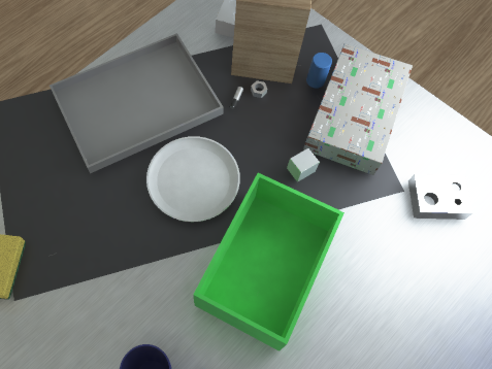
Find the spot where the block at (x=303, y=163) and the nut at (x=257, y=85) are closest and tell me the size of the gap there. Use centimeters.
Approx. 14 cm.
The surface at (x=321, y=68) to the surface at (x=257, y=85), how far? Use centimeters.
Approx. 12 cm.
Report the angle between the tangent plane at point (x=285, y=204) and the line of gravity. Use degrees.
Approx. 1 degree.
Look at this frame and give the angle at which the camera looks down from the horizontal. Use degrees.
Approx. 66 degrees.
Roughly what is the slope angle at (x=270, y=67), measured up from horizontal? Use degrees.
Approx. 90 degrees.
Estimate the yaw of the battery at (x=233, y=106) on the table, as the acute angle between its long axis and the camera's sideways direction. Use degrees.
Approx. 71 degrees.
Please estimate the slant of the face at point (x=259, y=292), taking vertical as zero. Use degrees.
Approx. 90 degrees.
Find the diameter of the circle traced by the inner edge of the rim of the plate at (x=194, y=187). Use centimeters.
Approx. 15 cm.
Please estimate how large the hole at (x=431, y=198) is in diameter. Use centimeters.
Approx. 2 cm.
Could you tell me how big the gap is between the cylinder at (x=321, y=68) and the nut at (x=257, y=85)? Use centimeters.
Approx. 8 cm.
